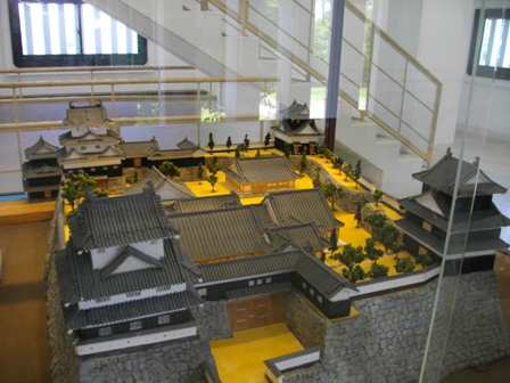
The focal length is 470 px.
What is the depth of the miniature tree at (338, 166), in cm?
212.3
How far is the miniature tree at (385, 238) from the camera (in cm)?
137.7
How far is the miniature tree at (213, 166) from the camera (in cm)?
231.9
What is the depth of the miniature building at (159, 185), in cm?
169.9
